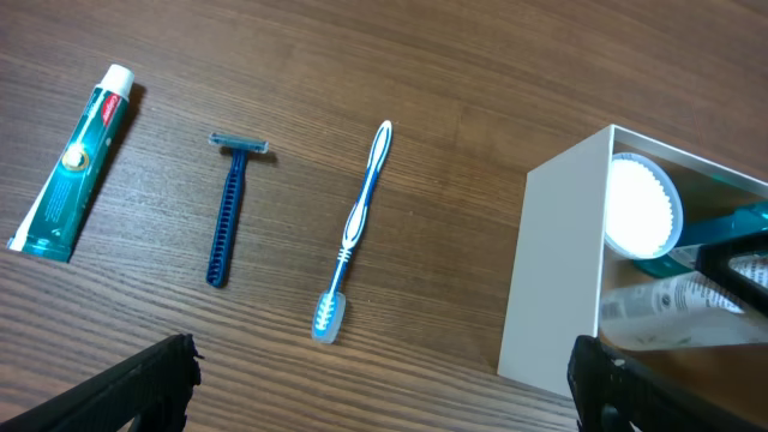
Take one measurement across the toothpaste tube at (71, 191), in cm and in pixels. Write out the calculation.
True size ≈ 13.7 cm
Opposite edges: (36, 255), (132, 82)
Apparent size = sqrt((132 - 36)^2 + (255 - 82)^2) = 198 px
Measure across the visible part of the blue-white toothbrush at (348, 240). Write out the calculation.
True size ≈ 18.1 cm
Opposite edges: (321, 341), (380, 125)
Apparent size = sqrt((380 - 321)^2 + (341 - 125)^2) = 224 px
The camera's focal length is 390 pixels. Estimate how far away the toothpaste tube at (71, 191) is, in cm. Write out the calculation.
Distance = focal length * true size / apparent size = 390 * 13.7 / 198 = 27.0 cm
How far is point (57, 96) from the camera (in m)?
0.287
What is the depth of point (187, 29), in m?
0.323
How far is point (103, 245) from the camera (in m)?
0.272
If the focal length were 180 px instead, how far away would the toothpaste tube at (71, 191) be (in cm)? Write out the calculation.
Distance = focal length * true size / apparent size = 180 * 13.7 / 198 = 12.5 cm
